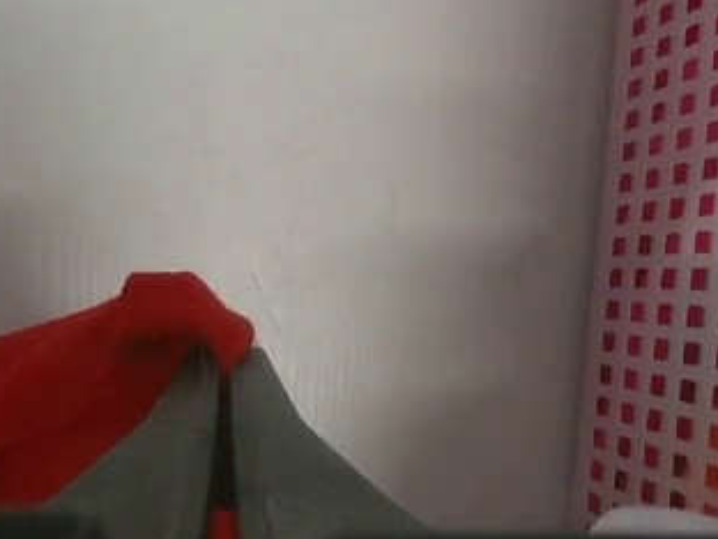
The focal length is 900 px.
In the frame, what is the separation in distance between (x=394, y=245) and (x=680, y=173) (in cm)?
8.6

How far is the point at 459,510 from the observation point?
304mm

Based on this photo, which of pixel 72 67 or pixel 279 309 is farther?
pixel 279 309

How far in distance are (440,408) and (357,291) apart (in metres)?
0.050

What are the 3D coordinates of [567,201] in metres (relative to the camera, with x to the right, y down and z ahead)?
(0.072, -0.024, 0.328)

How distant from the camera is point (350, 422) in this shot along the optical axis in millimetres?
282

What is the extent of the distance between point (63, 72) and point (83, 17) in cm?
1.7

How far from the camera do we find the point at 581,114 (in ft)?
1.084

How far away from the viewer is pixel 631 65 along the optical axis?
0.317 m

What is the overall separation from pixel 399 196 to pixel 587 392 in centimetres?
9.7

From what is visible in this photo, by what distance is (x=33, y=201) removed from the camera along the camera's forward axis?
23.0cm

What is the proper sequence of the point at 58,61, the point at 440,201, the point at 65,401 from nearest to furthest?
1. the point at 65,401
2. the point at 58,61
3. the point at 440,201

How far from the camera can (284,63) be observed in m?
0.269

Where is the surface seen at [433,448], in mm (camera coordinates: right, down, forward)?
(23, 58, 299)

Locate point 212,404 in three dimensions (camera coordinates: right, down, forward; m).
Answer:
(-0.019, 0.017, 0.113)

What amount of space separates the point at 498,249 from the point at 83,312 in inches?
5.71

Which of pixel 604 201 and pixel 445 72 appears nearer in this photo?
pixel 445 72

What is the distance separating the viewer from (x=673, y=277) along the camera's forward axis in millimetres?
280

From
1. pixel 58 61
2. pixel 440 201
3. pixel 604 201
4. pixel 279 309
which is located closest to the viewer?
pixel 58 61

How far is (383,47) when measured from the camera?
28.7 centimetres

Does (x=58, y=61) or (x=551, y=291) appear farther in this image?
(x=551, y=291)

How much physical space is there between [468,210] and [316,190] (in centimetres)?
5.8

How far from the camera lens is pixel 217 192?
10.14 inches
